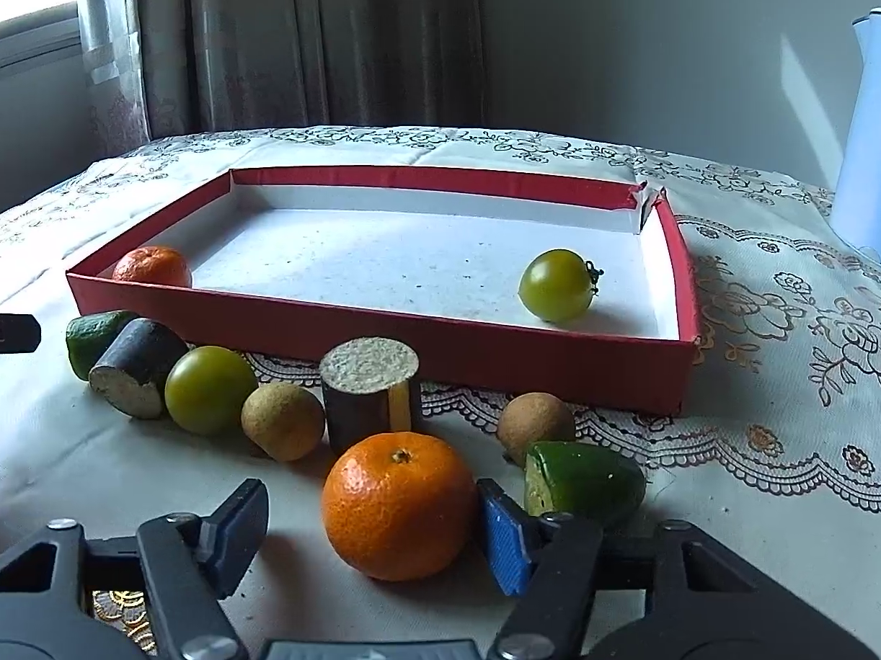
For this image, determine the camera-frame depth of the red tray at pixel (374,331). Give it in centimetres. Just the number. 20.9
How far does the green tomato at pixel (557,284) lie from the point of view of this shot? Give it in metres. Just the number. 0.234
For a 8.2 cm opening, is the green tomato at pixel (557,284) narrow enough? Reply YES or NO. YES
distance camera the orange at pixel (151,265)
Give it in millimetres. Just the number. 261
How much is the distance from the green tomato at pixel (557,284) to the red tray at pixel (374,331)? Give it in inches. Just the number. 3.6
